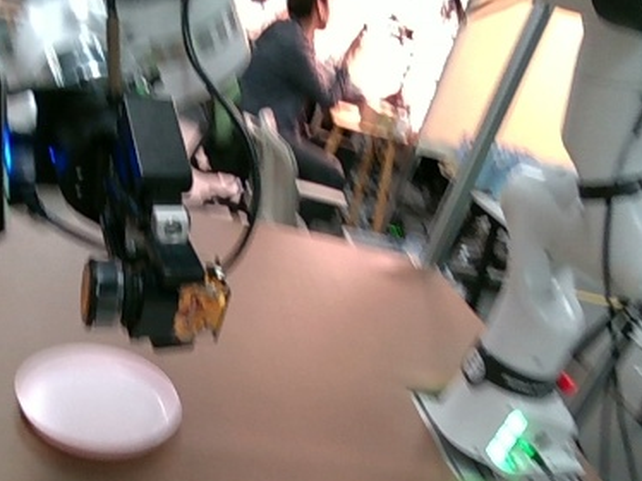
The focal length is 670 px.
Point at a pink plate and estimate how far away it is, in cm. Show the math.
Location: (96, 401)
Edge pixels: (16, 396), (181, 408)
Span in pixels = sqrt((181 - 16)^2 + (408 - 396)^2) = 165 px
Real span ≈ 18.9 cm
Depth = focal length * real span / span in pixels = 670 * 18.9 / 165 = 76.7 cm
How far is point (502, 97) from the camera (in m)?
1.523
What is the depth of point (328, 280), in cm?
135.8
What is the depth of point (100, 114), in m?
0.435
